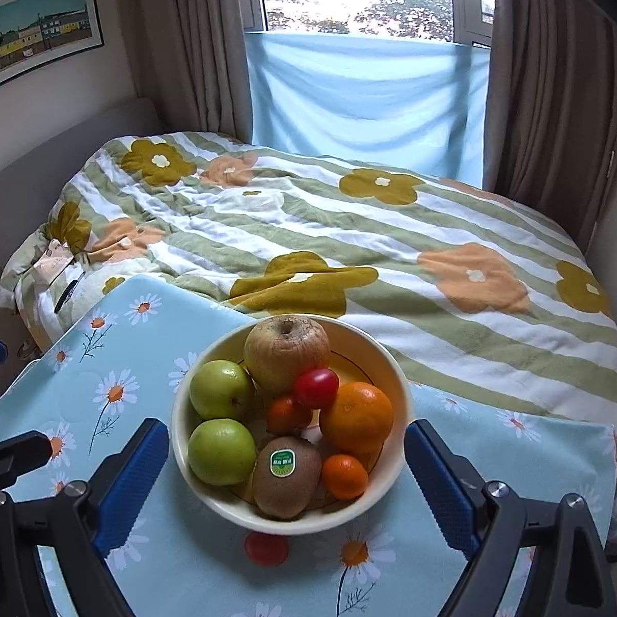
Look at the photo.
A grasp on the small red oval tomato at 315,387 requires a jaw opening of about 0.03 m.
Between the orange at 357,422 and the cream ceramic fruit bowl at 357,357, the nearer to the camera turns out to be the orange.
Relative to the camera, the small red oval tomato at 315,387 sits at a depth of 0.23 m.
